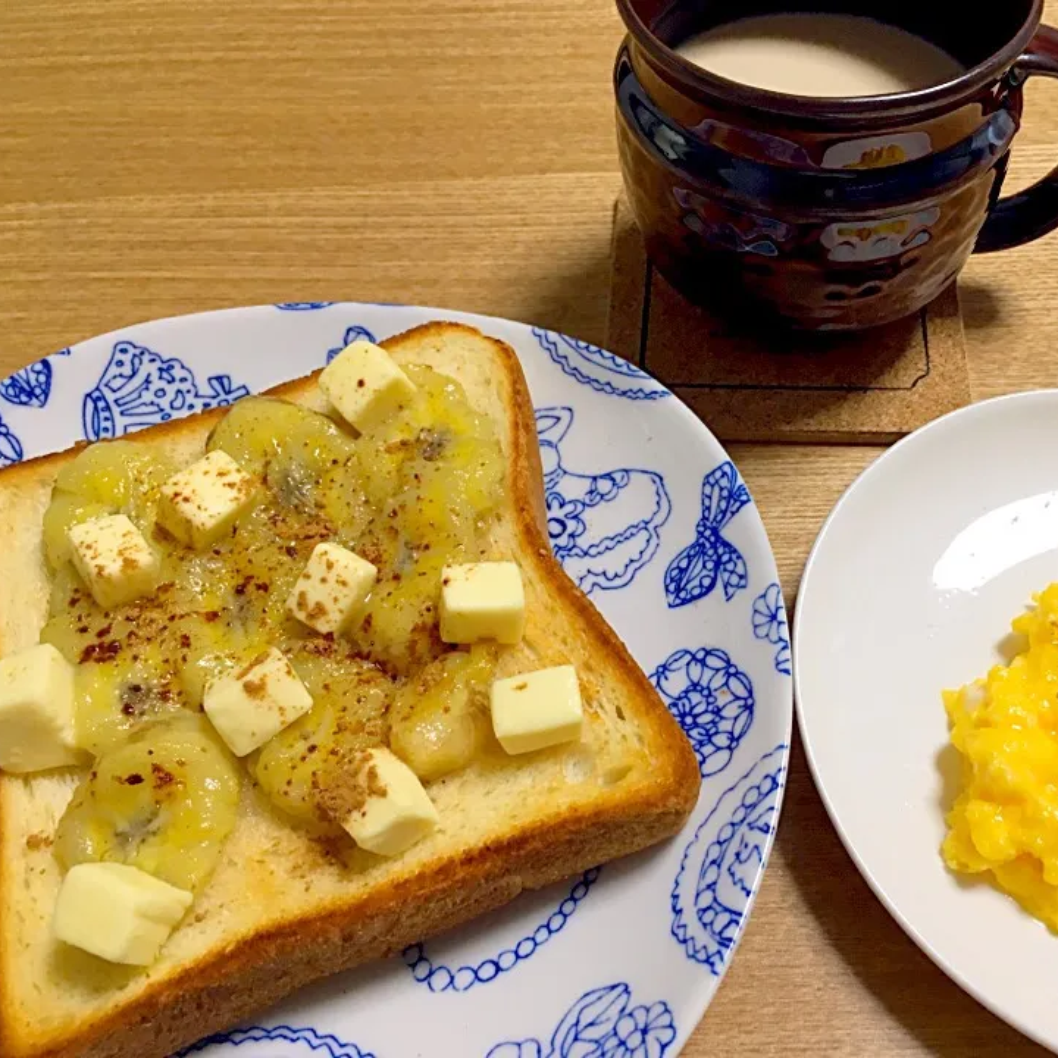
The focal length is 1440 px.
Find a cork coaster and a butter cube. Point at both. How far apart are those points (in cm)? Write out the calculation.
Cork coaster: pixel (786, 369), depth ≈ 38.1 cm
Butter cube: pixel (118, 911), depth ≈ 27.2 cm
Offset in the image plane ≈ 17.7 cm
Depth offset = 38.1 - 27.2 = 10.9 cm
Distance = √(offset in the image plane² + depth offset²) = √(17.7² + 10.9²) = 20.8 cm
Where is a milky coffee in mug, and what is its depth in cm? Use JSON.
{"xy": [820, 56], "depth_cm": 34.1}
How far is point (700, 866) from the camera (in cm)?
30.1
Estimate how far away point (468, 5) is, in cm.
47.2
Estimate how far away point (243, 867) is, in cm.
29.5
